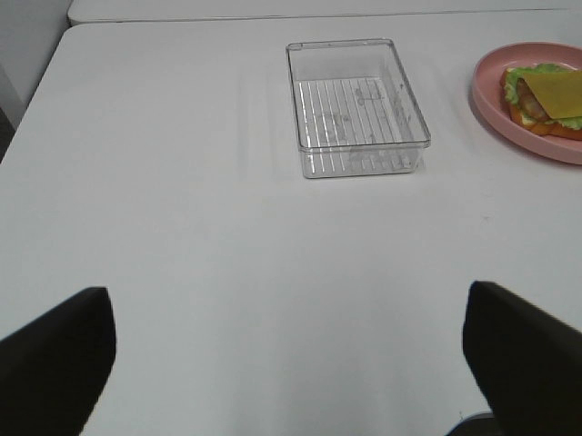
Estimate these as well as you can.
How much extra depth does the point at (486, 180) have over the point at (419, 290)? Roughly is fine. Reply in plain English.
84mm.
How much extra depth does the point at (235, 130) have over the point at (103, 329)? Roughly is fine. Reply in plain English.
417mm.
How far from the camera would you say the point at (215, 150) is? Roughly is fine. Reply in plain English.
Depth: 508mm.
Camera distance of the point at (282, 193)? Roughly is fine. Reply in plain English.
Roughly 467mm.
